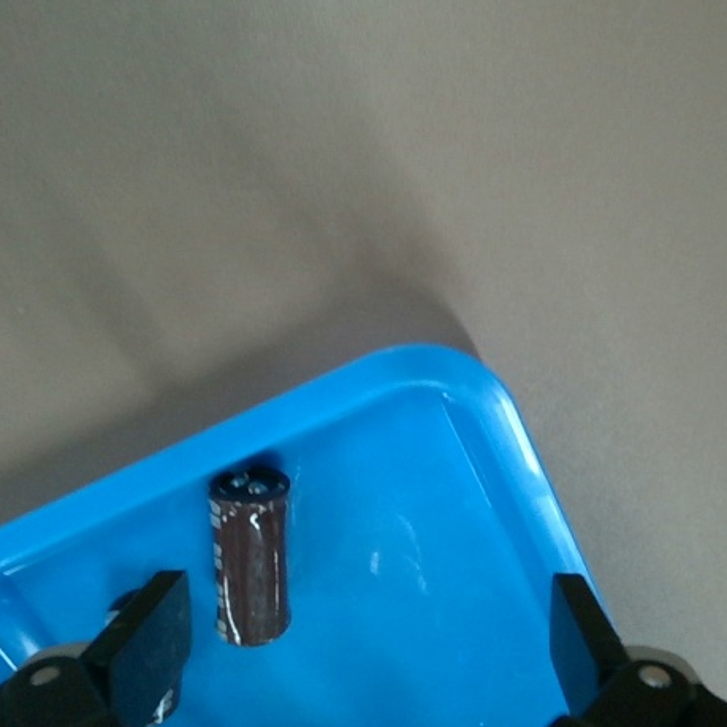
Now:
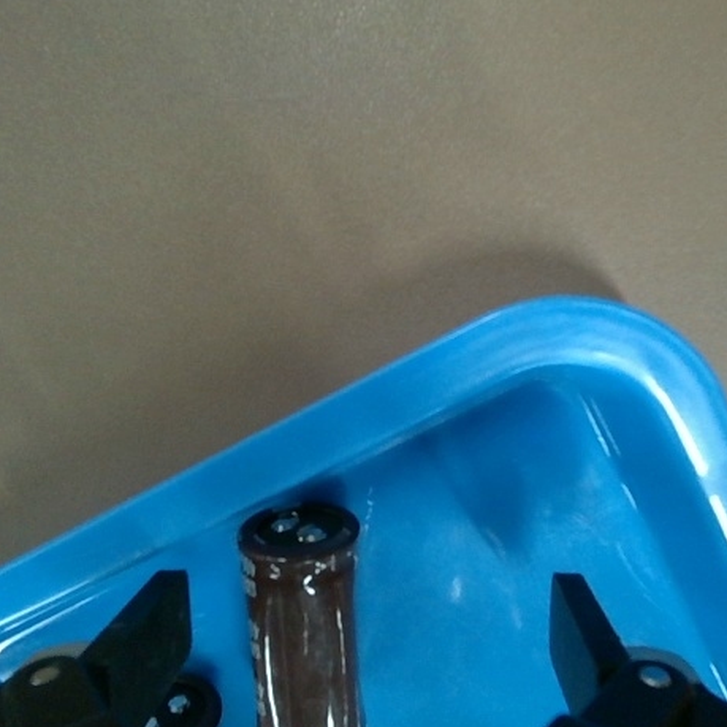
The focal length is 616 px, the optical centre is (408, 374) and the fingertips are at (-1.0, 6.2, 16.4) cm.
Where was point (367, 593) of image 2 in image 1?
[294, 528]
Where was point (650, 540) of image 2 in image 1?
[488, 501]
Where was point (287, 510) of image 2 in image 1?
[241, 472]
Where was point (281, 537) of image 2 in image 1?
[237, 490]
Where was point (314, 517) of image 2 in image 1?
[259, 476]
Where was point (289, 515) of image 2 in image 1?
[242, 475]
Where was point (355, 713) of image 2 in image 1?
[284, 609]
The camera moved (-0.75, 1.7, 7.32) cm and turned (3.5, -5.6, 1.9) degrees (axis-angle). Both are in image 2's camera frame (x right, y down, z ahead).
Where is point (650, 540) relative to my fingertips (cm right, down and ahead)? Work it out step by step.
Same point in image 1: (488, 501)
Lens distortion: small
Without the rotation = (488, 501) rotated by (-3.5, 5.6, -1.9) degrees = (557, 540)
Parallax in x = 557 - 650 = -93 px
Pixels from centre = 557 - 408 = 149 px
Depth = (focal length * move right - pixels from centre * move ahead) / parallax = (616 * (-0.75) - 149 * 7.32) / (-93) = (-462 - 1090.68) / (-93) = -1552.68 / (-93) = 16.7 cm
Right of the camera = (x - centre x) * depth / focal length = (650 - 408) * 16.7 / 616 = 6.6 cm
Down from the camera = (y - centre y) * depth / focal length = (540 - 374) * 16.7 / 616 = 4.5 cm
Offset = (right, down, depth) - fingertips = (6.6, 4.5, 16.7) - (-1.0, 6.2, 16.4) = (7.6, -1.7, 0.3) cm
Would closing now pinch that exact spot? no
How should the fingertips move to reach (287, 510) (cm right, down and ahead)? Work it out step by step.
Same point in image 1: (241, 472)
Lens distortion: small
Without the rotation = (241, 472) rotated by (-3.5, 5.6, -1.9) degrees = (306, 513)
Parallax in x = 306 - 287 = 19 px
Pixels from centre = 306 - 408 = -102 px
Depth = (focal length * move right - pixels from centre * move ahead) / parallax = (616 * (-0.75) - (-102) * 7.32) / 19 = (-462 - (-746.64)) / 19 = 284.64 / 19 = 15.0 cm
Right of the camera = (x - centre x) * depth / focal length = (287 - 408) * 15.0 / 616 = -2.9 cm
Down from the camera = (y - centre y) * depth / focal length = (510 - 374) * 15.0 / 616 = 3.3 cm
Offset = (right, down, depth) - fingertips = (-2.9, 3.3, 15.0) - (-1.0, 6.2, 16.4) = (-1.9, -2.9, -1.4) cm
Would closing now pinch that exact spot? no
